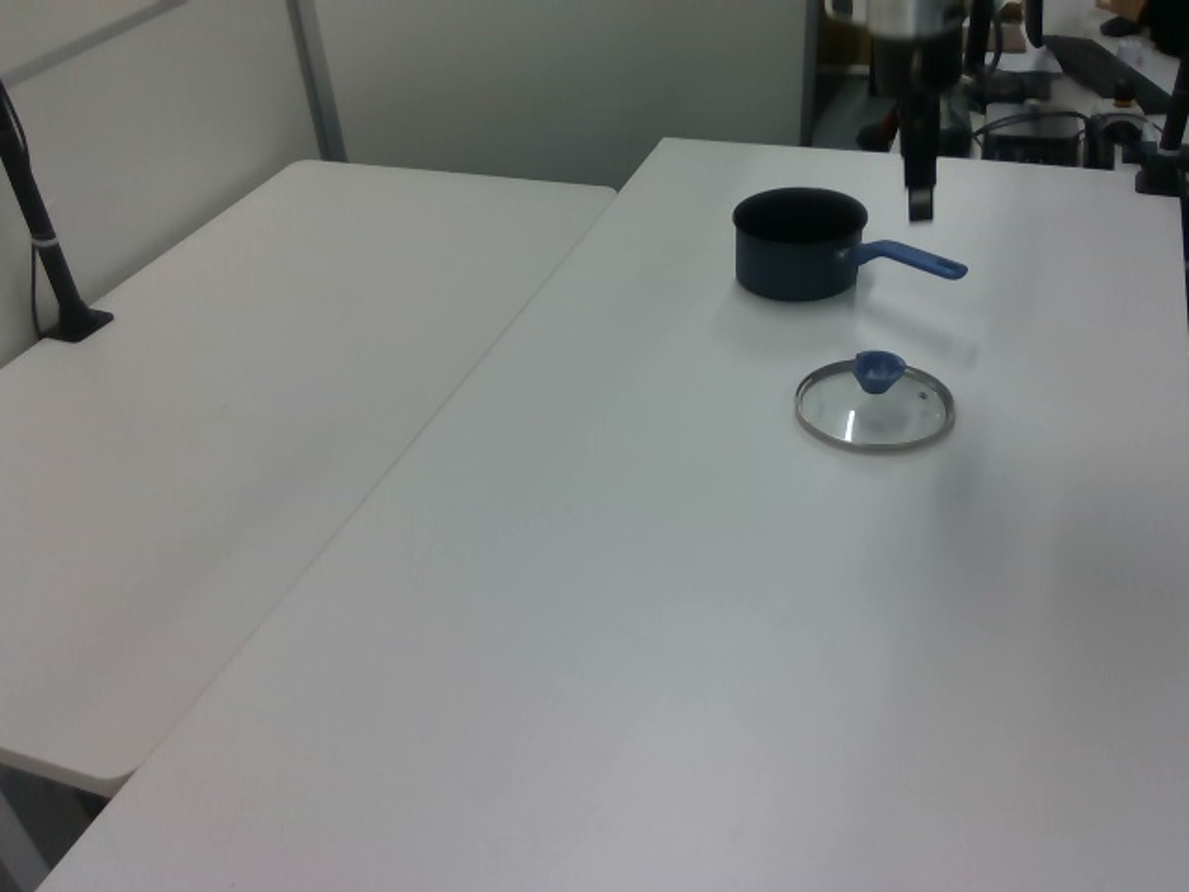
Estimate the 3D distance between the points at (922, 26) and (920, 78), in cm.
4.7
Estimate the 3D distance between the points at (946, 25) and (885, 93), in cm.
7.9
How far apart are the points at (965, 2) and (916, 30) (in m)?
0.049
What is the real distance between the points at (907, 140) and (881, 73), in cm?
6.7
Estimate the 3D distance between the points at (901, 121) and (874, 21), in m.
0.098
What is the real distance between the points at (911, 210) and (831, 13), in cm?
19.2
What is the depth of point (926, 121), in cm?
99.8
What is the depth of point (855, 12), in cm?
99.2
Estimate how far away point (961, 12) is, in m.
0.953
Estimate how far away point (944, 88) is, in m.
0.988
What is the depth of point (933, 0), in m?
0.935
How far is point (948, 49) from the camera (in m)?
0.971
